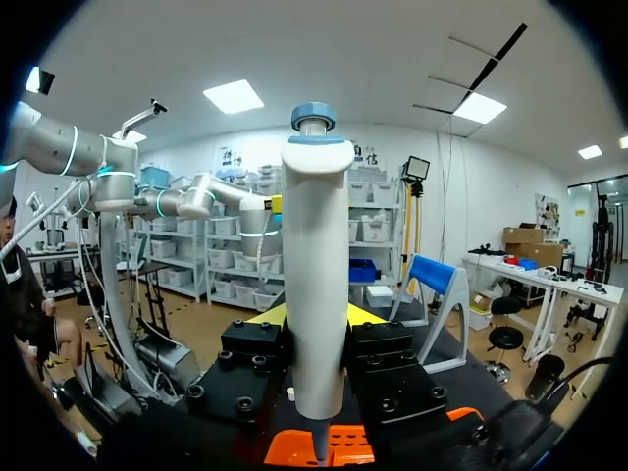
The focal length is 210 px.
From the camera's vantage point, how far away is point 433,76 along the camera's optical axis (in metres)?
1.410

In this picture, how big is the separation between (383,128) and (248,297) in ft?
9.612

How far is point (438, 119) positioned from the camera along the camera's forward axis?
2221 millimetres

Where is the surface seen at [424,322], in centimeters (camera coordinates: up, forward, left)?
(-34.2, 63.6, -39.0)

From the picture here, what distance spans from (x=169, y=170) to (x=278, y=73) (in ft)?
9.378

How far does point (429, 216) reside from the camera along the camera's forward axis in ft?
8.441

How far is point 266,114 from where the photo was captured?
2.497 meters

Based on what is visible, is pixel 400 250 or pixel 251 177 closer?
pixel 400 250

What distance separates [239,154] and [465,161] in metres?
3.542

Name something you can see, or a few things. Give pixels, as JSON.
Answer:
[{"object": "pipette", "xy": [314, 226]}]

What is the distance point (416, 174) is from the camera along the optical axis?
1.870 m

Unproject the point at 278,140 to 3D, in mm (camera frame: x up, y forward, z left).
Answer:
(1315, 2837, 597)

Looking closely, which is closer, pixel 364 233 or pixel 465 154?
pixel 364 233

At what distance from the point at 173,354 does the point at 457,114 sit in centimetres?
367.1

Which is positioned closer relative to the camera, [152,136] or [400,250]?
[400,250]

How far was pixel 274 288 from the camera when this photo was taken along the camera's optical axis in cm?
243.1

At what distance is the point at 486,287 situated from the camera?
7.831 ft

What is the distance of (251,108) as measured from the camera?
2.307 meters
